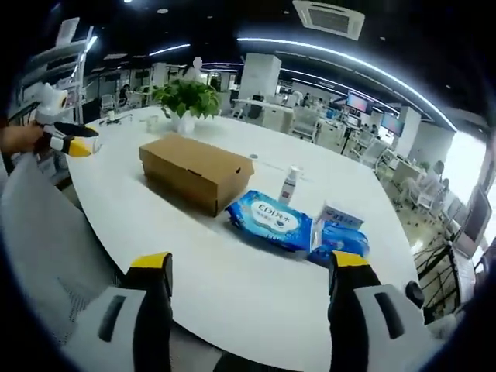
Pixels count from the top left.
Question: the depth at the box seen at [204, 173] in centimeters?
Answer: 32.6

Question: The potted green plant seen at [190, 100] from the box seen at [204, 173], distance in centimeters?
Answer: 58.1

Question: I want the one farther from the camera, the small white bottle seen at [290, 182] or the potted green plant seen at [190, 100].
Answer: potted green plant

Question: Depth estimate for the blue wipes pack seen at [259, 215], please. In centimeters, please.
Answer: 33.5

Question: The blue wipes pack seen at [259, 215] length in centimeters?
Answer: 17.6

